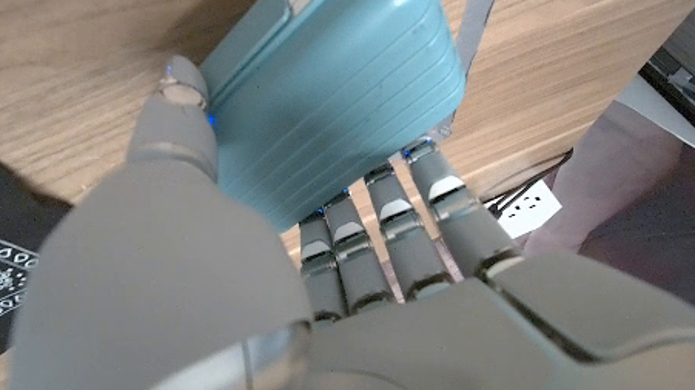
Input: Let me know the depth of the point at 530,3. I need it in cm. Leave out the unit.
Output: 22.4
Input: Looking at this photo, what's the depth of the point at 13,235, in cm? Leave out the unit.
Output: 17.6
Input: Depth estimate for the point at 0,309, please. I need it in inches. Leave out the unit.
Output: 8.7
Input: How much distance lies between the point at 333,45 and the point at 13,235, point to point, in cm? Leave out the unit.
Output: 20.8
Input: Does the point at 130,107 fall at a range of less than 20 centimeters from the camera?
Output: Yes
